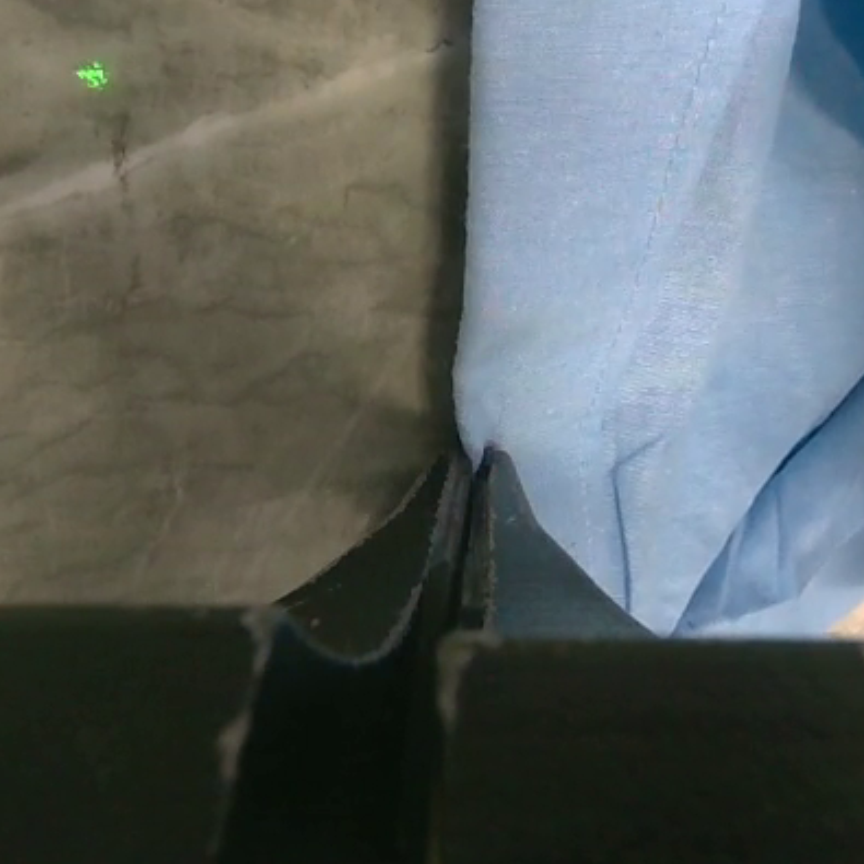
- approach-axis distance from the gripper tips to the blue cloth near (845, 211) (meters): 0.05
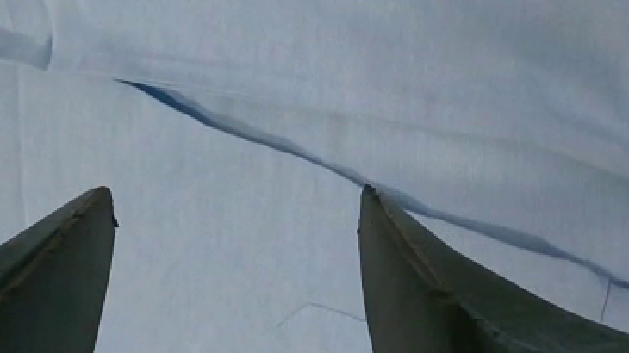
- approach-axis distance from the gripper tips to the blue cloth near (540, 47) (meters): 0.08
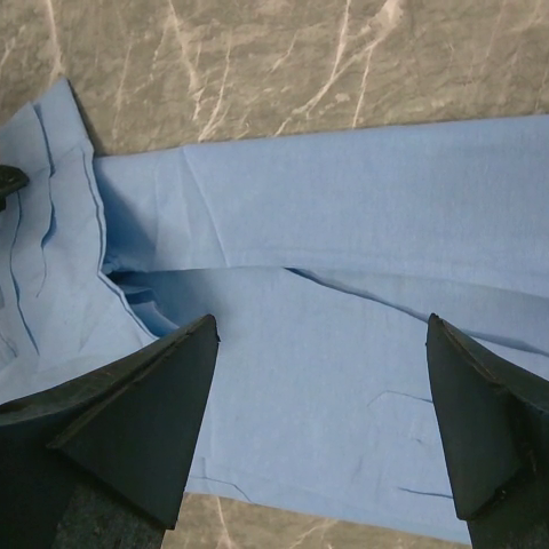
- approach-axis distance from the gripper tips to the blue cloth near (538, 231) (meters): 0.10
